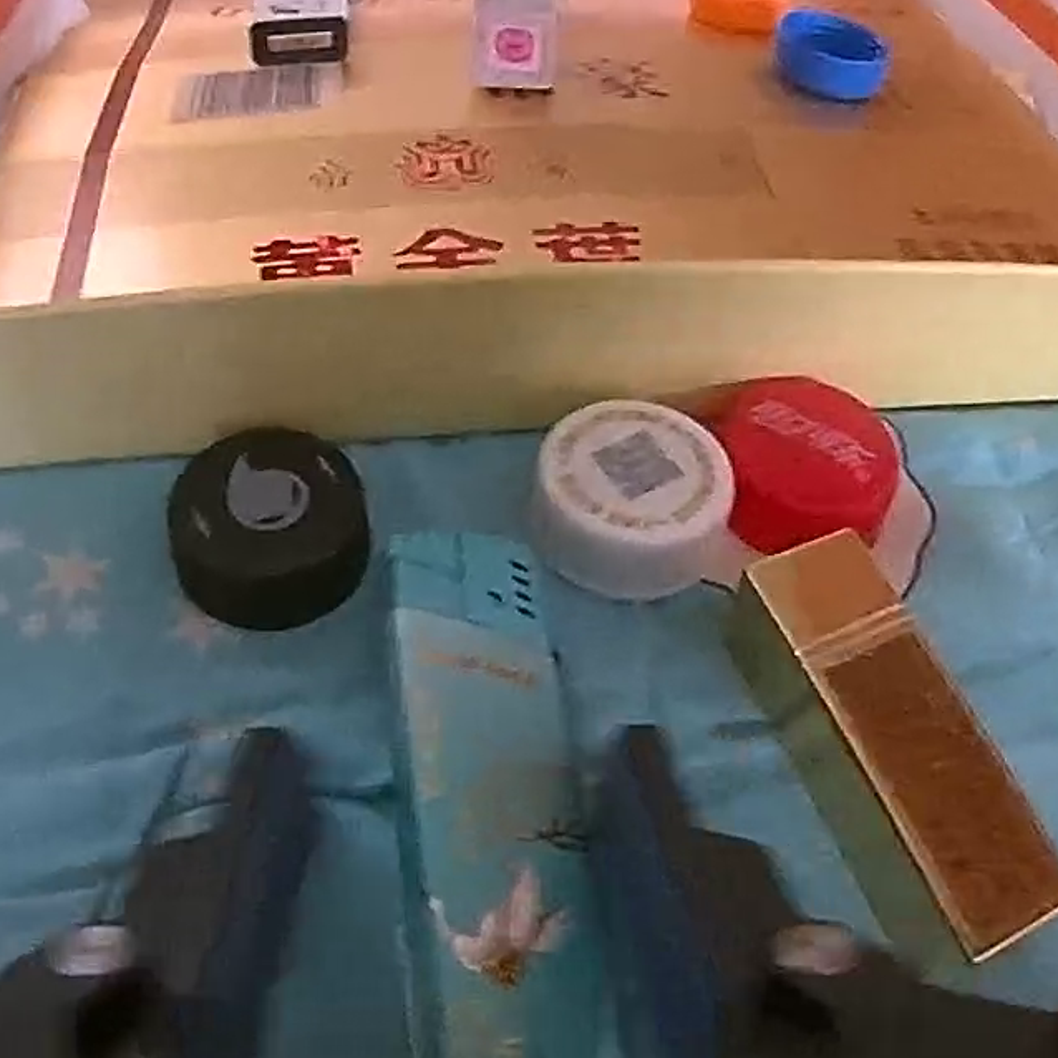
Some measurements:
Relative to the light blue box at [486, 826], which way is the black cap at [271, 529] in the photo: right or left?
left

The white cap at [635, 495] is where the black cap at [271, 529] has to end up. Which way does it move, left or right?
right

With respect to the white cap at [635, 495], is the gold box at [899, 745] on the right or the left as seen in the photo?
right

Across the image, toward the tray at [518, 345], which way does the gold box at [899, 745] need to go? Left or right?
left

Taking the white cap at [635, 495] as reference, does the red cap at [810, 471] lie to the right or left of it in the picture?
right

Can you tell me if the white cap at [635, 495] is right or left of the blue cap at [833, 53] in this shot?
left

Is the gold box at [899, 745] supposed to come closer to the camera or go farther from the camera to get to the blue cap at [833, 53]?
farther

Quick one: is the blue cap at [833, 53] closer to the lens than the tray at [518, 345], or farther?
farther

